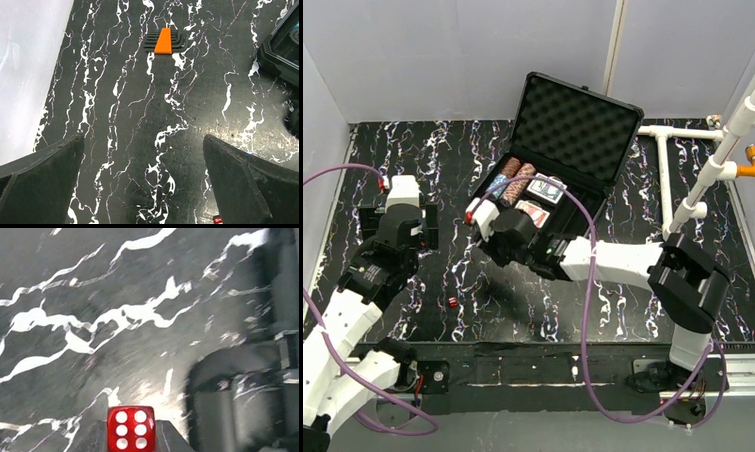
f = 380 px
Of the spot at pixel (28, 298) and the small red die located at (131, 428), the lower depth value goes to the small red die located at (131, 428).
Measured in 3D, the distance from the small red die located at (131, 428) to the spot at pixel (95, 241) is 16cm.
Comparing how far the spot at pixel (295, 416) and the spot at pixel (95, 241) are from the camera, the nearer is the spot at pixel (295, 416).
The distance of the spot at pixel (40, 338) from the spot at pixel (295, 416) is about 16cm.
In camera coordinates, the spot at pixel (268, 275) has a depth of 26cm.
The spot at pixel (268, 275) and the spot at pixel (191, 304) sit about 5cm from each other.
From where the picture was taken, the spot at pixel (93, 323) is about 25cm away.
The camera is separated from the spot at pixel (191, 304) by 26cm.
